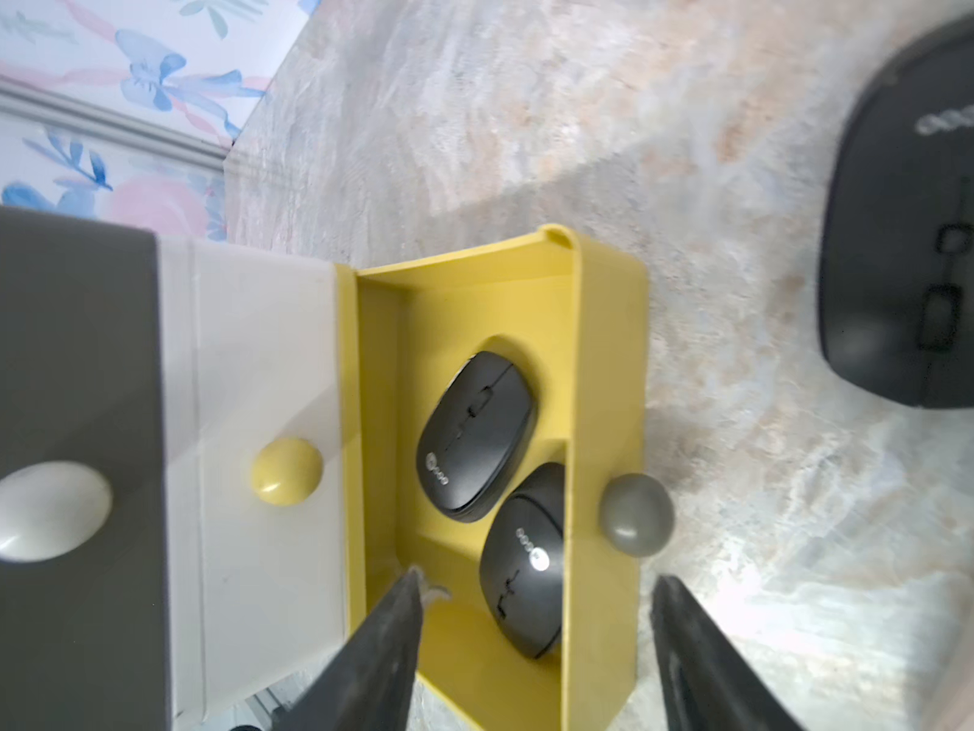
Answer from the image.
State whether the white knob @ (73, 506) lies to the right or left of the yellow knob @ (288, 463) as seen in the image.
left
Does a 18mm forward stroke of the gripper carry the fingertips past the white knob @ (73, 506)? (Y/N)
N
Picture the gripper moving 40mm forward the way it points: would its fingertips end up short of the yellow knob @ (288, 463)? (Y/N)
Y
